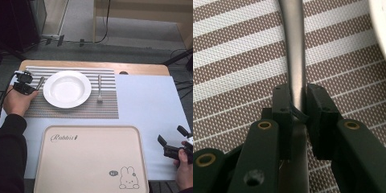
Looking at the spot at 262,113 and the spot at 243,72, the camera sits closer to the spot at 262,113.
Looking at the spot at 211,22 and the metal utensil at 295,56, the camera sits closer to the metal utensil at 295,56.
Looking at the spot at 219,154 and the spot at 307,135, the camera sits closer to the spot at 219,154.
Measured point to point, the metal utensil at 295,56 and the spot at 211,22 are 2.8 inches apart.
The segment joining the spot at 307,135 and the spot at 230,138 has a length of 1.9 inches.
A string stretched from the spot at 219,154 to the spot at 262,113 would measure 1.2 inches.
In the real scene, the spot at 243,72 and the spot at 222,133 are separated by 1.6 inches, point to point.
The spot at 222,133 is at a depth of 4.3 inches.
